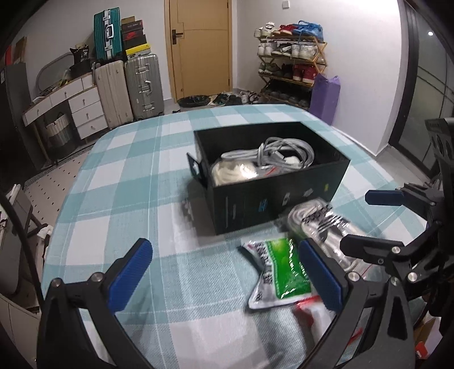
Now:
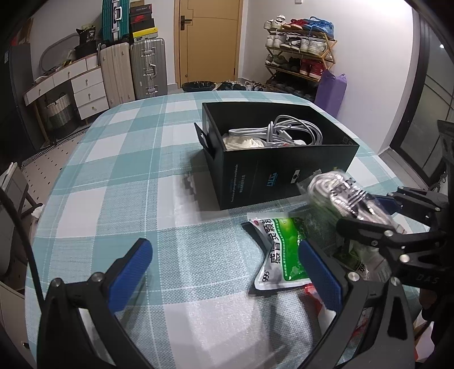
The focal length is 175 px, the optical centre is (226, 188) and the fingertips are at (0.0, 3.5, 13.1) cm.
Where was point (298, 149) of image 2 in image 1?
[285, 175]
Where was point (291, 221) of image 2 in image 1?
[283, 242]
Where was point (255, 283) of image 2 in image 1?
[249, 302]
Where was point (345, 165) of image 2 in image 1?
[336, 182]
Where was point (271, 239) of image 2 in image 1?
[264, 262]
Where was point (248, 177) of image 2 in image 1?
[239, 205]
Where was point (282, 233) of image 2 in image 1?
[274, 254]
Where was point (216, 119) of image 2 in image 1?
[206, 147]
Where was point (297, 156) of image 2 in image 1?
[285, 182]
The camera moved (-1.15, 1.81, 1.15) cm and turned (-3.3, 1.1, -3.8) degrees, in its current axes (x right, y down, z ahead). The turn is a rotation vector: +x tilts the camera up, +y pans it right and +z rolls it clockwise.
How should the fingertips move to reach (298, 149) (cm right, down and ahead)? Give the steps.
Match in image 1: (285, 175)
Lens distortion: too large to triangulate
Depth: about 14.7 cm
Right of the camera: about 6.7 cm
Down from the camera: about -3.6 cm
Offset = (right, down, depth) - fingertips = (6.7, -3.6, 14.7) - (0.0, 3.5, 13.1) = (6.7, -7.1, 1.6) cm
Between the fingers? no
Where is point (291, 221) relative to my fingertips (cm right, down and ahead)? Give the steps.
Match in image 1: (283, 242)
Lens distortion: small
With the camera's turn undone = (283, 242) rotated by (3.3, -1.1, 3.8) degrees = (275, 234)
Shift in x = 275 - 291 = -16 px
Pixels from centre = 275 - 226 = 49 px
Depth = (focal length * move right - pixels from centre * move ahead) / shift = (175 * (-1.15) - 49 * 1.15) / (-16) = (-201.25 - 56.35) / (-16) = -257.6 / (-16) = 16.1 cm
Right of the camera: about 6.4 cm
Down from the camera: about 3.2 cm
Offset = (right, down, depth) - fingertips = (6.4, 3.2, 16.1) - (0.0, 3.5, 13.1) = (6.4, -0.3, 3.0) cm
Between the fingers? no
